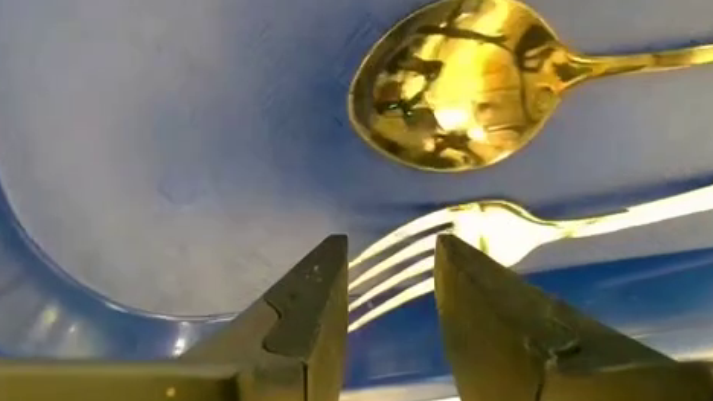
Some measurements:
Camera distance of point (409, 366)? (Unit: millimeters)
Its depth is about 125 millimeters.

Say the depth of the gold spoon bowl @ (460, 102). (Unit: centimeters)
Its depth is about 11.3 centimeters.

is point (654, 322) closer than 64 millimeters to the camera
no

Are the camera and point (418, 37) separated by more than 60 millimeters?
yes

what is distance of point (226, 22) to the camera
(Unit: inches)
I'd estimate 4.4 inches.

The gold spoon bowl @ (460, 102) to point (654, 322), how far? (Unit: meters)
About 0.078 meters.

